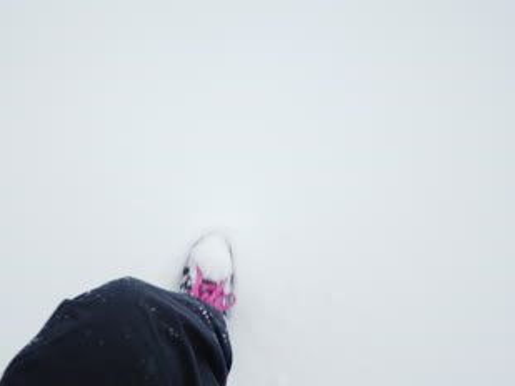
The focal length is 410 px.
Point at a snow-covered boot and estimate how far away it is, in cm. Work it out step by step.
Position in the image: (210, 272)
Edges: (207, 235), (217, 310)
Span in the image = sqrt((217 - 207)**2 + (310 - 235)**2) = 76 px
True span ~ 15.0 cm
Distance = focal length * true span / span in the image = 410 * 15.0 / 76 = 80.9 cm
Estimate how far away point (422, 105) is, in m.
0.980
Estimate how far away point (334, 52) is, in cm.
97.6
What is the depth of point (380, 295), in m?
0.853
